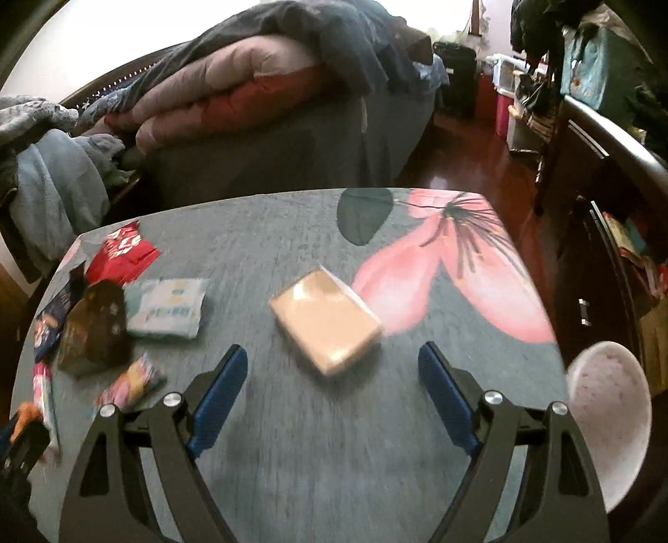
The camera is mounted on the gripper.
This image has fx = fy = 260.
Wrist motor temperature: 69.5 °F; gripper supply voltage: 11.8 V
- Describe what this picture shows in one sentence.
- A gripper's two blue-padded fingers reach over a grey table holding a small tan block and some wrapped snacks, with a bed and a cluttered room behind.
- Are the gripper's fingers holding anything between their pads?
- No, they're open and empty.
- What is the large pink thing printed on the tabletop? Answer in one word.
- Flower
- What's the distance to the spot at pixel column 132, row 206 from the camera position? Reply in plain English.
- I'd say 543 mm.
- Let me know the depth of the spot at column 326, row 320. Reply in plain English.
- 119 mm or so.
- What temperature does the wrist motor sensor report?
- 69.5 °F
